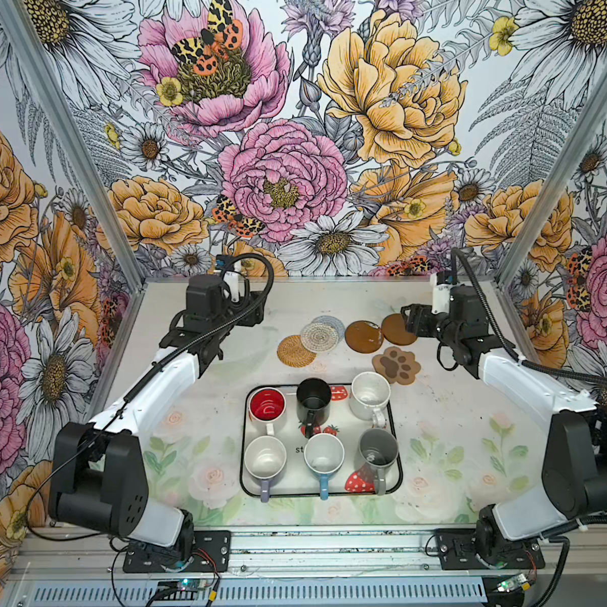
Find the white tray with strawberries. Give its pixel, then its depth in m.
(290, 457), 0.877 m
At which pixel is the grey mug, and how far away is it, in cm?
(379, 448), 84.9 cm
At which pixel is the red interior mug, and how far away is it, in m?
(267, 404), 0.931 m
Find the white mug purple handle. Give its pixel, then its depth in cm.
(266, 457), 85.4 cm
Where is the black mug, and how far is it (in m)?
(313, 395), 0.921 m
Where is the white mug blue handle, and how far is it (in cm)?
(325, 458), 85.9 cm
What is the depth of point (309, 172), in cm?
101.2
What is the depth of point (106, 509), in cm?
43.4
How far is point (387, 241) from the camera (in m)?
1.180
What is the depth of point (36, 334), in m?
0.814
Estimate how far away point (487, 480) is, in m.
0.841
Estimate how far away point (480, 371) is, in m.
0.651
